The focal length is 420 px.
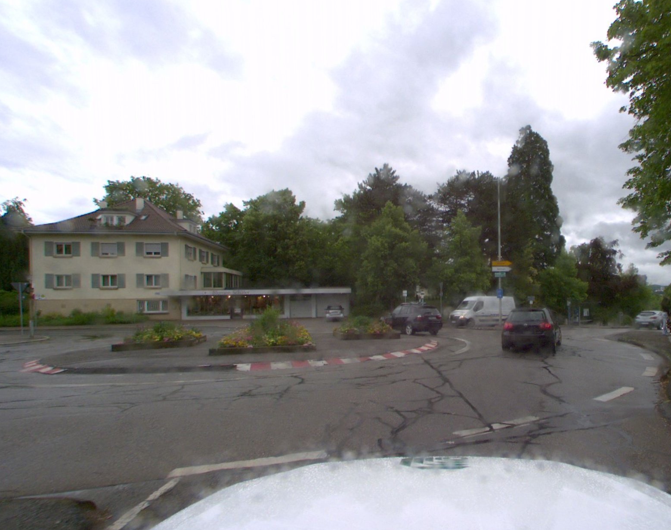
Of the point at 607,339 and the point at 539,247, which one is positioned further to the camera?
the point at 539,247

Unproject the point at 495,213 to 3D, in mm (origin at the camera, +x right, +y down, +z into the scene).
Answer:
(17434, -5596, 43060)

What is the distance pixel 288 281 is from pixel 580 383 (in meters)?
54.2

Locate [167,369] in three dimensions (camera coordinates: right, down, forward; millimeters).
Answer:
(-3982, 2598, 11376)

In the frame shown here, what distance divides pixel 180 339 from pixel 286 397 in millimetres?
10766

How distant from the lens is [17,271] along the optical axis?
5012 cm

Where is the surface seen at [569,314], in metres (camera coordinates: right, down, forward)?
(27.66, 5.62, 44.39)

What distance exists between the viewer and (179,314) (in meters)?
47.3

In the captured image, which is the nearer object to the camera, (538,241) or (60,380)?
(60,380)

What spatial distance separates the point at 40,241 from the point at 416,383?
5048cm

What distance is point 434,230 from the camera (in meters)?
50.5

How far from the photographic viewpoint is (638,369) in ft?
26.7

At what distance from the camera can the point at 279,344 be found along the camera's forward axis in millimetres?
13461

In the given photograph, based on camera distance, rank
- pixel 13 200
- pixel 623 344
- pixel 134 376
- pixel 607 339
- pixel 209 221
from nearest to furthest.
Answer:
1. pixel 134 376
2. pixel 623 344
3. pixel 607 339
4. pixel 13 200
5. pixel 209 221

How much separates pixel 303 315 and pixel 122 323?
16418 mm

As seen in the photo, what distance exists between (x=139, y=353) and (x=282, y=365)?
6140mm

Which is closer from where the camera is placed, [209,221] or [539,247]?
[539,247]

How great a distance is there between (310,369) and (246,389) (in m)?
2.46

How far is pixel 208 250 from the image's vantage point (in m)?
56.6

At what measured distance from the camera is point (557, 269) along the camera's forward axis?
44754 millimetres

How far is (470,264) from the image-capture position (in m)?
39.7

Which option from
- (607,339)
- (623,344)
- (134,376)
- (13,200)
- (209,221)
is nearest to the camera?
(134,376)

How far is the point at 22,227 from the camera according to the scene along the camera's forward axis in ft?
168
